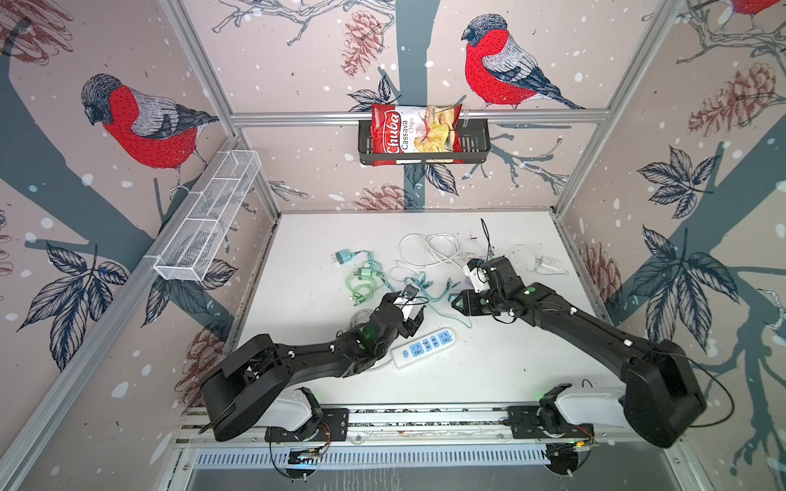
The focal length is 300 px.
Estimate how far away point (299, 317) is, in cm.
94.6
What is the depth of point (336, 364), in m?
0.569
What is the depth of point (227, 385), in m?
0.441
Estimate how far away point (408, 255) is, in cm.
110.2
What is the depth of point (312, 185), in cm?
119.7
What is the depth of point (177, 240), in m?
0.696
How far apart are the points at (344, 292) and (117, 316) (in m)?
0.559
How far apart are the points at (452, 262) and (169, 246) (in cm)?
80.8
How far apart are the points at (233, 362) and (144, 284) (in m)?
0.324
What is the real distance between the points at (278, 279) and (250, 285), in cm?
10.7
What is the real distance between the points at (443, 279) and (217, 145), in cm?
84.8
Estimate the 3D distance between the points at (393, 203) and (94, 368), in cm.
97.7
